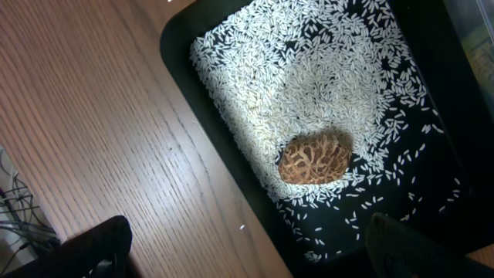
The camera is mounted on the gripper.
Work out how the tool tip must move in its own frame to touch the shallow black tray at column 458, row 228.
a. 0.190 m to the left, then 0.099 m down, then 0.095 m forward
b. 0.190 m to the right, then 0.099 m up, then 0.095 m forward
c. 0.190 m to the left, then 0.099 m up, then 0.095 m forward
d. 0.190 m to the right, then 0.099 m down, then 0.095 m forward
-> d. 0.190 m to the right, then 0.099 m down, then 0.095 m forward
